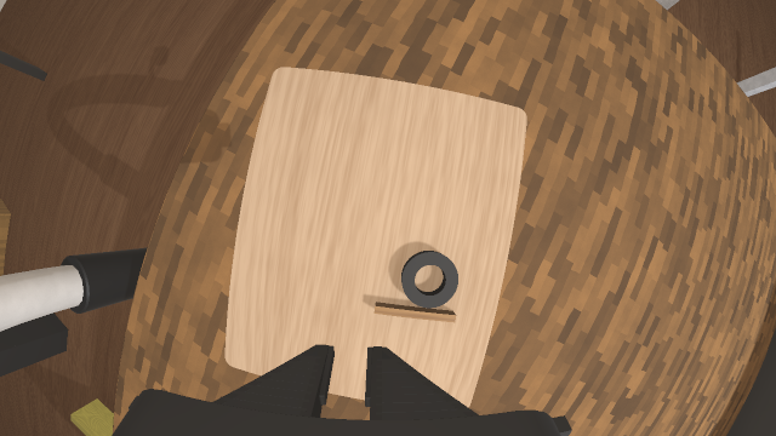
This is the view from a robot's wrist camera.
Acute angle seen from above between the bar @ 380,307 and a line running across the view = 8°
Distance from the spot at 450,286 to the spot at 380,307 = 0.07 metres
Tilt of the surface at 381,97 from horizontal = 0°
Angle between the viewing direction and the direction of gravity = 1°
